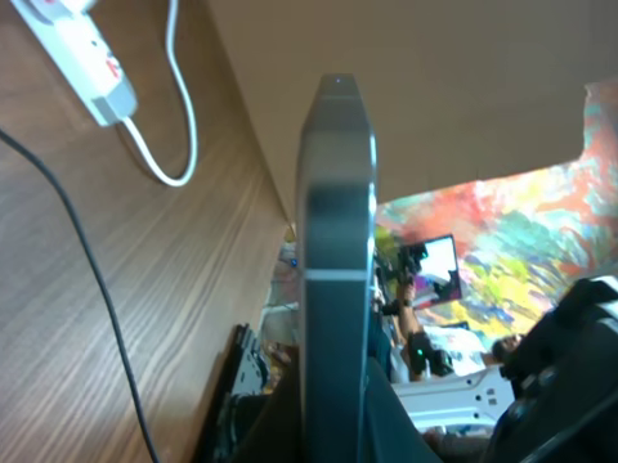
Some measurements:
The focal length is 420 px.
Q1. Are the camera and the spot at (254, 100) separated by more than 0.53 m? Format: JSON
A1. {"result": true}

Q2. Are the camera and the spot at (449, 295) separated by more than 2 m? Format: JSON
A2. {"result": true}

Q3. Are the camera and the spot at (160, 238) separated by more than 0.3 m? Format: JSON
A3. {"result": true}

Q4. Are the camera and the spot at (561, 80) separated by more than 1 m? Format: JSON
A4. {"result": false}

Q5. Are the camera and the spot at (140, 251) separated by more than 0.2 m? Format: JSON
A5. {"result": true}

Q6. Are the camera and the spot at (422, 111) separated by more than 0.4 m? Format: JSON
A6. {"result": true}

